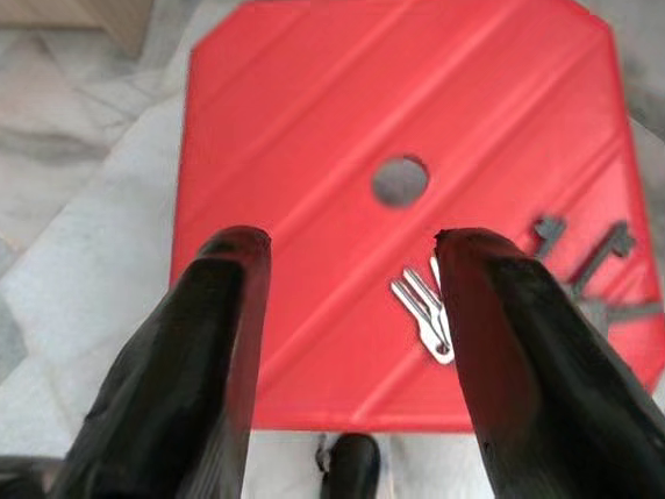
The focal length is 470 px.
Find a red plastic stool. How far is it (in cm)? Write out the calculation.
Position in the image: (490, 85)
Endpoints: (176, 225), (642, 199)
Span in pixels = √((642 - 176)² + (225 - 199)²) = 467 px
Physical span ≈ 25.5 cm
Distance = focal length × physical span / span in pixels = 470 × 25.5 / 467 = 25.7 cm
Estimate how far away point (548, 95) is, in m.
0.262
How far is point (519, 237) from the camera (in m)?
0.244
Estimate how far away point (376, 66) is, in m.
0.278
